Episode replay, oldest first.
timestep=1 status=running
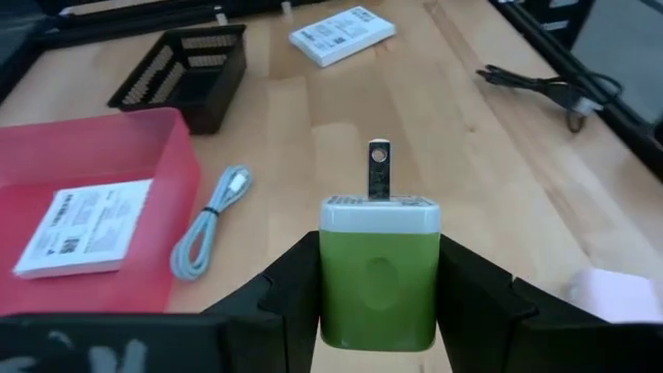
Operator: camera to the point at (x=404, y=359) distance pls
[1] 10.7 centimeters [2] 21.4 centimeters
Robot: [2] 21.4 centimeters
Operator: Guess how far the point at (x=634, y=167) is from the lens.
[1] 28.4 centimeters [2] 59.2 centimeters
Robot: [1] 28.4 centimeters
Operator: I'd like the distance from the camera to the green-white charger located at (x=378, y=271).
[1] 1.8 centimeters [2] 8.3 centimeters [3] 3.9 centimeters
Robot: [2] 8.3 centimeters
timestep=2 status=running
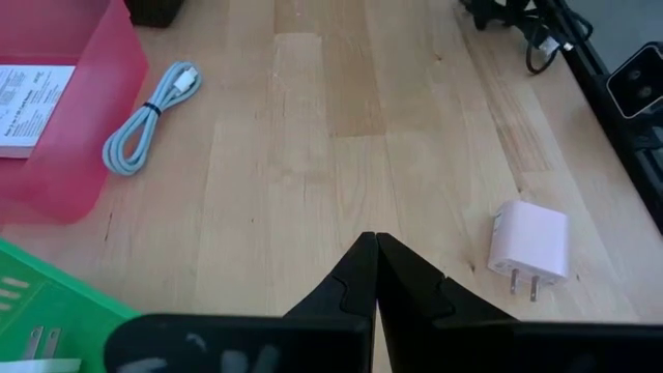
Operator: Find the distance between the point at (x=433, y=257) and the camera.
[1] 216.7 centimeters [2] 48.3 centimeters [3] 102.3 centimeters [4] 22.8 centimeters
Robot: [4] 22.8 centimeters
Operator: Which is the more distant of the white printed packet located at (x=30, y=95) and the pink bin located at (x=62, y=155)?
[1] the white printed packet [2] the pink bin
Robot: [1] the white printed packet
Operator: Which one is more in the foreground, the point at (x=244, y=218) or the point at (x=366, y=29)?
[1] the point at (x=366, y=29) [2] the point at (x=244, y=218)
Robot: [2] the point at (x=244, y=218)
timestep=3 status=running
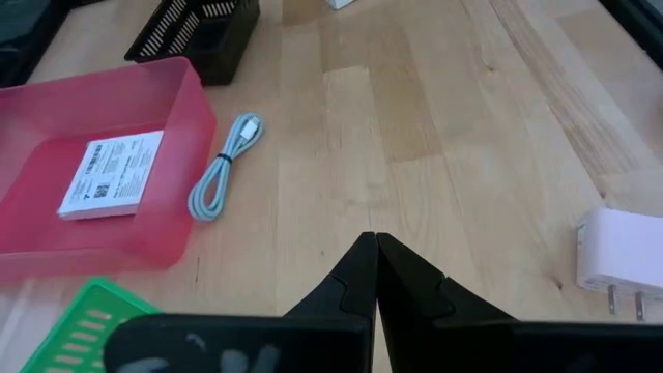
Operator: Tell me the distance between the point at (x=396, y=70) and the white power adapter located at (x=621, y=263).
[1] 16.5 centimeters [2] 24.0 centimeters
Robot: [2] 24.0 centimeters
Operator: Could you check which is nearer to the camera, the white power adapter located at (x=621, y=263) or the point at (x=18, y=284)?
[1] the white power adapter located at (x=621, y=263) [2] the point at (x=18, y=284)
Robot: [1] the white power adapter located at (x=621, y=263)
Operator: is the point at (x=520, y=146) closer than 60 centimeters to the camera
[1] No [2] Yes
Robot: [2] Yes
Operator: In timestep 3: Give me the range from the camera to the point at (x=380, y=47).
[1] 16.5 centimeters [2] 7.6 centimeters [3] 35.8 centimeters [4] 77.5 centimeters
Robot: [3] 35.8 centimeters
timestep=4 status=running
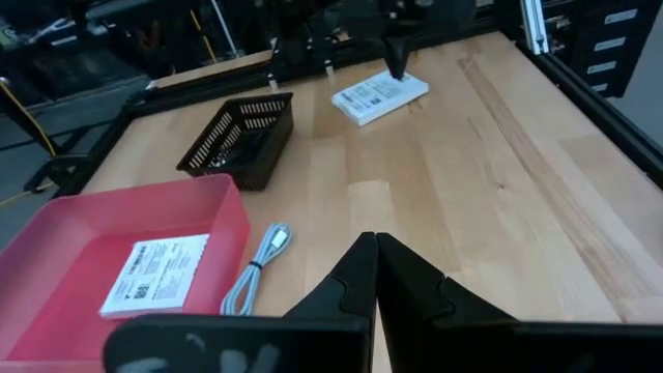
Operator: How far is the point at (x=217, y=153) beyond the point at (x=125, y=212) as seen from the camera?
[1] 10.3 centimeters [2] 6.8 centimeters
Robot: [2] 6.8 centimeters
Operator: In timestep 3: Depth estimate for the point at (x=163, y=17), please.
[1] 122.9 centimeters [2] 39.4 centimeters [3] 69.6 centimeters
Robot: [2] 39.4 centimeters
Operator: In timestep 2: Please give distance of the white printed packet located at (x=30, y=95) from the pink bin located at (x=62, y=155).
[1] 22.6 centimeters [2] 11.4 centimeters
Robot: [2] 11.4 centimeters
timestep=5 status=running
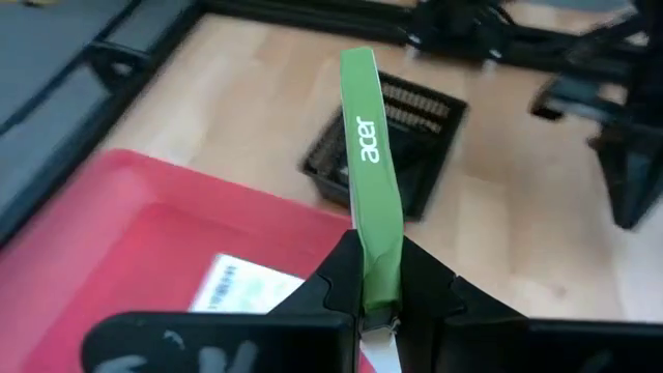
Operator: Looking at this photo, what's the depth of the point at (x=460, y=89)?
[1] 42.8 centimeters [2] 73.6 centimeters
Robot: [1] 42.8 centimeters
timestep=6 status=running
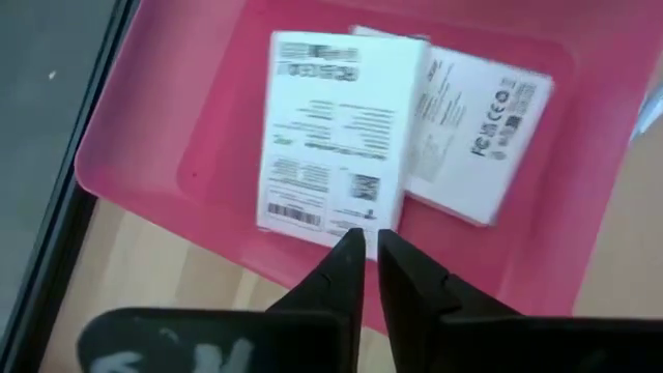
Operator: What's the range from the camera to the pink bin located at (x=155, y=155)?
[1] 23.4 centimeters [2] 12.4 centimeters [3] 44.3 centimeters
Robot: [1] 23.4 centimeters
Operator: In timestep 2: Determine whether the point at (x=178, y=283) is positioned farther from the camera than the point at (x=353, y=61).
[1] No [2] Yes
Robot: [1] No
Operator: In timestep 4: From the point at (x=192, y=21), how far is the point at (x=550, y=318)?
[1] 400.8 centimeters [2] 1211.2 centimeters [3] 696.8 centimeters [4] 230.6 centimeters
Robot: [4] 230.6 centimeters
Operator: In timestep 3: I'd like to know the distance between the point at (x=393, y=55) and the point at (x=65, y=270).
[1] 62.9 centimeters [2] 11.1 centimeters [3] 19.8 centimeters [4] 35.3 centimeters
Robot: [4] 35.3 centimeters
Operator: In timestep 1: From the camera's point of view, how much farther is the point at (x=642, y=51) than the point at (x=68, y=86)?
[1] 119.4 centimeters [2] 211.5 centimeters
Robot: [1] 119.4 centimeters
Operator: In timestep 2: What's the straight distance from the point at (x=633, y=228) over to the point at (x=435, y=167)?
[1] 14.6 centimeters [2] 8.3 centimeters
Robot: [1] 14.6 centimeters
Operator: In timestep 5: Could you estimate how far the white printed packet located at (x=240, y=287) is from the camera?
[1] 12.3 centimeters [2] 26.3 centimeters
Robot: [2] 26.3 centimeters
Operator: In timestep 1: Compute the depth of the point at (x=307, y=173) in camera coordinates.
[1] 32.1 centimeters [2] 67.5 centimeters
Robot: [1] 32.1 centimeters
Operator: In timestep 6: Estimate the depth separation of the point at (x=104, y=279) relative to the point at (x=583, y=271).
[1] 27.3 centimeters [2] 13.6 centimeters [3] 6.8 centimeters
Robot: [2] 13.6 centimeters
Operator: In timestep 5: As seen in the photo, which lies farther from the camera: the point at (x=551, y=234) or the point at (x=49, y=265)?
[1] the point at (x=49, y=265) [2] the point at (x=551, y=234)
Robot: [2] the point at (x=551, y=234)
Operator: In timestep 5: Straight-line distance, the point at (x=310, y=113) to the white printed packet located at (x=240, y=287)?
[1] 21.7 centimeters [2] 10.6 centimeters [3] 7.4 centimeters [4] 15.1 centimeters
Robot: [1] 21.7 centimeters
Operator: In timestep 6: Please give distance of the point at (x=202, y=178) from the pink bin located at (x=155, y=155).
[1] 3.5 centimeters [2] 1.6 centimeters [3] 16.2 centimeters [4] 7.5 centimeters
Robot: [1] 3.5 centimeters
